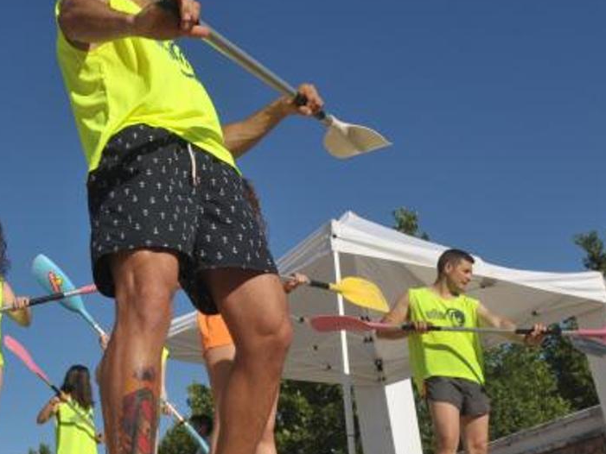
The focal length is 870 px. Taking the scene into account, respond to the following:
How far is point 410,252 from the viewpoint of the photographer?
9136 mm

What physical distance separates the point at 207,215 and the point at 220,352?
2.35 metres

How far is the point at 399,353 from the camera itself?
10.4m

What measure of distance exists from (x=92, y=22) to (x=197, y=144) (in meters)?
0.46

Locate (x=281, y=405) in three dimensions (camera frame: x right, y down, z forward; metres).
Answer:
(-0.66, 5.08, 25.33)

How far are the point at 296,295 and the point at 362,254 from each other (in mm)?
1525

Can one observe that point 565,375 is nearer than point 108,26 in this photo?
No

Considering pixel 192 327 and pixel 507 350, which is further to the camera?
pixel 507 350

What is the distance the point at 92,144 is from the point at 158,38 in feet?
1.40

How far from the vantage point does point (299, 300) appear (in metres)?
10.1

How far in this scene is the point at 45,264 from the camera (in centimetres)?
623

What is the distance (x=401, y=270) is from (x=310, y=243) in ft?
3.79

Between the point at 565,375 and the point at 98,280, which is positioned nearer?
the point at 98,280

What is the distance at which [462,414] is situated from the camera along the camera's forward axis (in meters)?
5.38

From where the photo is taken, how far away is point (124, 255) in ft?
6.98

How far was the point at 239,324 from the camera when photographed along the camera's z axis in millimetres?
2337

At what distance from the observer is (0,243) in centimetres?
494

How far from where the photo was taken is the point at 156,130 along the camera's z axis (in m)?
2.31

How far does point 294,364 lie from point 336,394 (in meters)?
12.4

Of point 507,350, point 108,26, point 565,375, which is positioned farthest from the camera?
point 565,375

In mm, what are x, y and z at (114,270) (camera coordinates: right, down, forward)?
(-472, 111, 2158)

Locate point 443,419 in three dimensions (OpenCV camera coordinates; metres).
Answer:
(0.78, 1.09, 5.19)

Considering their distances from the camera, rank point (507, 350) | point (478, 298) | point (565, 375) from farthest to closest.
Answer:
point (565, 375) > point (507, 350) > point (478, 298)
